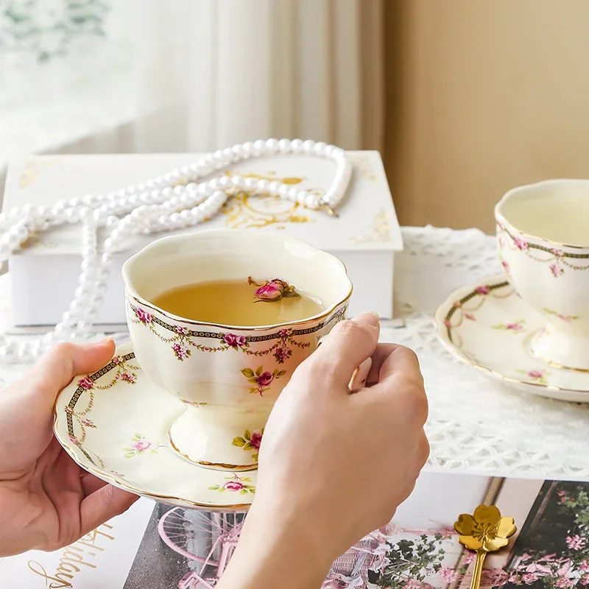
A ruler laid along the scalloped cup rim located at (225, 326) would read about 9 centimetres.
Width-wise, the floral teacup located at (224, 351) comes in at 10 centimetres.
